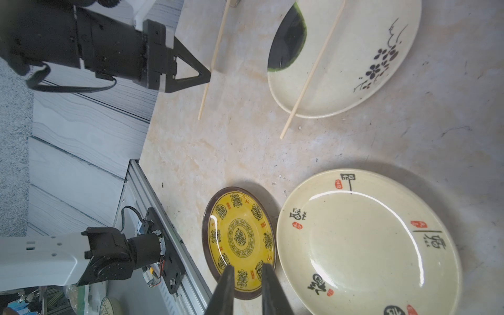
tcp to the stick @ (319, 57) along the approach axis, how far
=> Approximately 176 mm
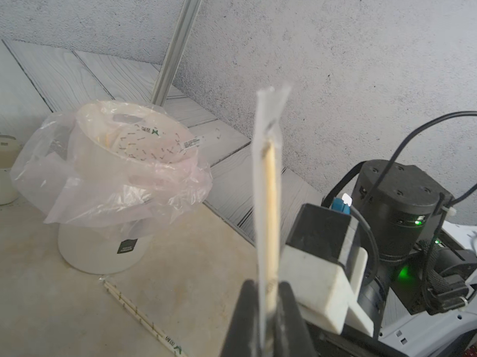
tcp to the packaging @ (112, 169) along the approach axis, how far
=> Approximately 245 mm
